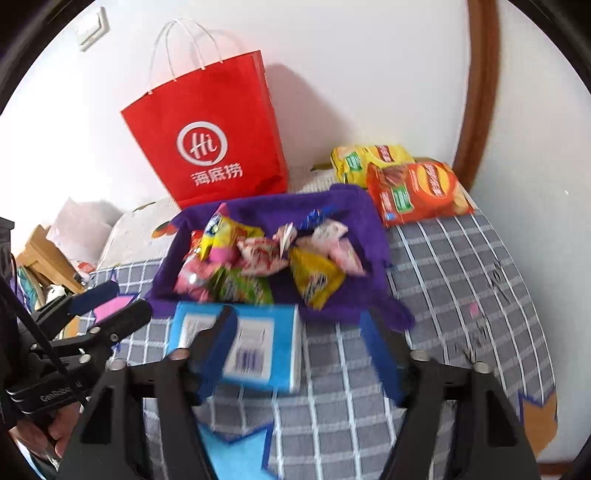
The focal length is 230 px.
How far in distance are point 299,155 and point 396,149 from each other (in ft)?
0.69

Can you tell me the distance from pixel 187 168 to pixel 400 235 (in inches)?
14.68

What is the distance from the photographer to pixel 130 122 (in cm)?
24.0

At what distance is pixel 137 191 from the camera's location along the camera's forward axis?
18.71 inches

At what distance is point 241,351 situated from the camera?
0.692 feet

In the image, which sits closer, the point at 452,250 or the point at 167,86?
the point at 167,86

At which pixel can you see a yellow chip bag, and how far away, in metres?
(369, 158), 0.389 metres

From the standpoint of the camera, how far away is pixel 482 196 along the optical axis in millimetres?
452

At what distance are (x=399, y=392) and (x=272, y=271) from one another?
251 mm

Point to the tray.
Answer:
(258, 206)

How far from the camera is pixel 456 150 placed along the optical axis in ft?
1.53

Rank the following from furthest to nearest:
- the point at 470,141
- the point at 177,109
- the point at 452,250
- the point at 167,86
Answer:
1. the point at 470,141
2. the point at 452,250
3. the point at 177,109
4. the point at 167,86

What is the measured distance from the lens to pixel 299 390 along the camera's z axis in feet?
0.75

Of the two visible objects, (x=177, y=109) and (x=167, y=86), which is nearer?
(x=167, y=86)

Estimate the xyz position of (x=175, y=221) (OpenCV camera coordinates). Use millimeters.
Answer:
(-241, -57, 390)

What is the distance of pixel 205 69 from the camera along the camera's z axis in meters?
0.21

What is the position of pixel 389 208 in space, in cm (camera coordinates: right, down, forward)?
(14.0, -6.6, 33.1)

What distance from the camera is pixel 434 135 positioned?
43.7cm

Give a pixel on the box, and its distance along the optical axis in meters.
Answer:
(258, 343), 0.214 meters

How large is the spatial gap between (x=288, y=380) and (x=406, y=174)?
34.0 centimetres
